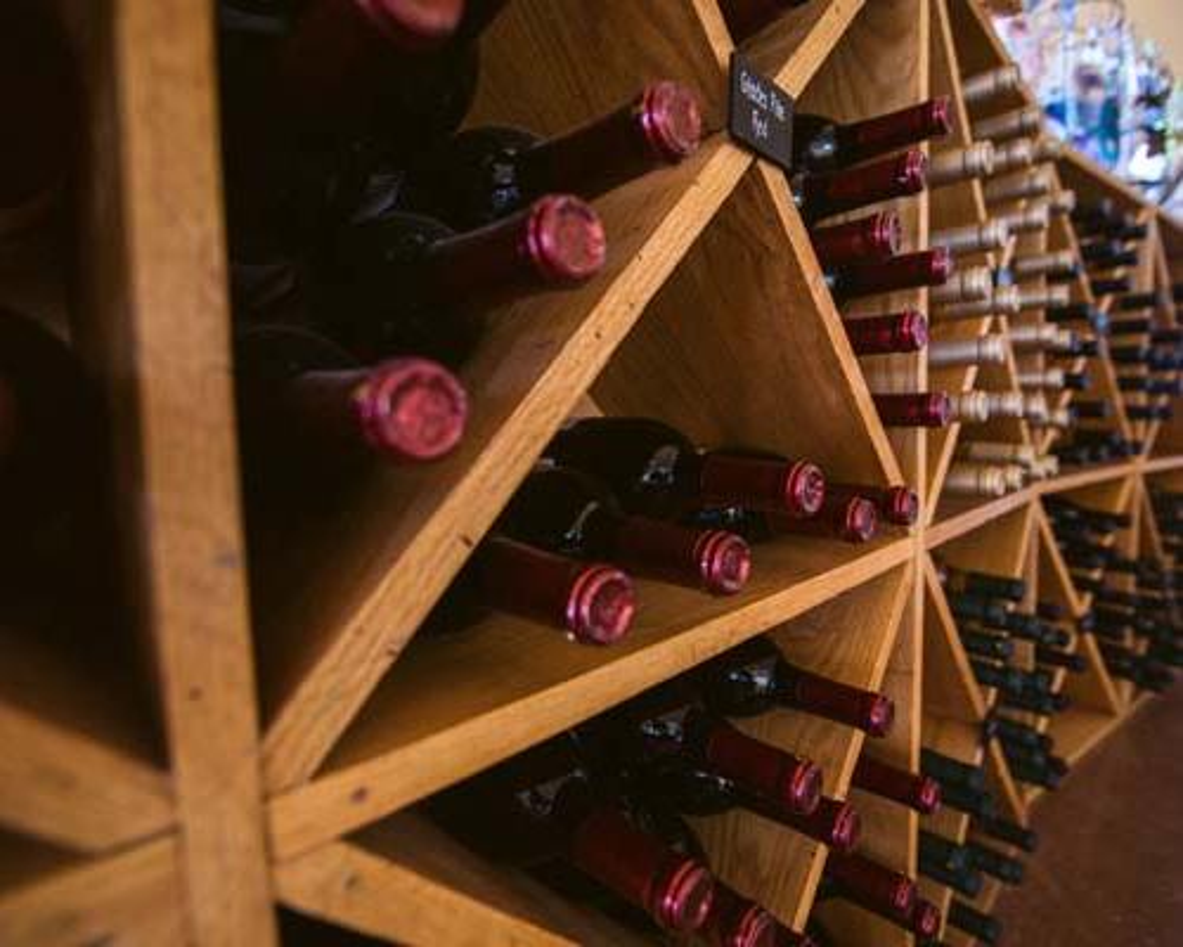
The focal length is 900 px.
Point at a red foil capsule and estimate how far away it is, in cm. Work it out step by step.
Location: (516, 254)
Endpoints: (419, 280), (602, 228)
Size in pixels = sqrt((602 - 419)^2 + (280 - 228)^2) = 190 px
Physical size ≈ 5.9 cm
Distance from the camera = focal length * physical size / size in pixels = 900 * 5.9 / 190 = 27.9 cm
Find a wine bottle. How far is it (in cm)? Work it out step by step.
Location: (554, 162)
Endpoints: (401, 200), (701, 119)
Size in pixels = sqrt((701 - 401)^2 + (200 - 119)^2) = 311 px
Physical size ≈ 13.1 cm
Distance from the camera = focal length * physical size / size in pixels = 900 * 13.1 / 311 = 37.9 cm
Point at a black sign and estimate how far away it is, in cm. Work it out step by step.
Location: (760, 114)
Endpoints: (732, 53), (784, 169)
Size in pixels = sqrt((784 - 732)^2 + (169 - 53)^2) = 127 px
Physical size ≈ 5.8 cm
Distance from the camera = focal length * physical size / size in pixels = 900 * 5.8 / 127 = 41.1 cm
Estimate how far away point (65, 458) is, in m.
0.301
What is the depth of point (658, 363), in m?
0.562
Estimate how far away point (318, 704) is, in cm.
26.4
